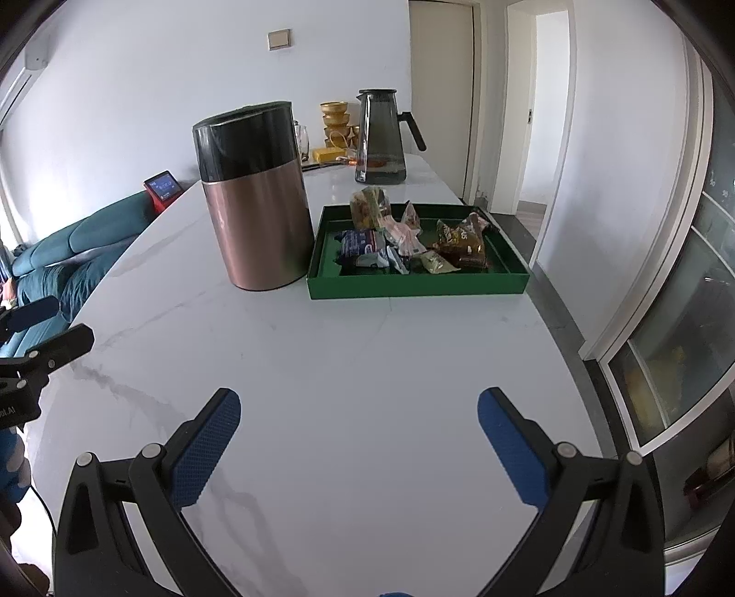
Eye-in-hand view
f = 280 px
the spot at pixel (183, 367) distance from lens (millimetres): 288
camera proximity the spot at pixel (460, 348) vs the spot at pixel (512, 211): spot at pixel (460, 348)
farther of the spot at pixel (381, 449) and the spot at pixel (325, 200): spot at pixel (325, 200)
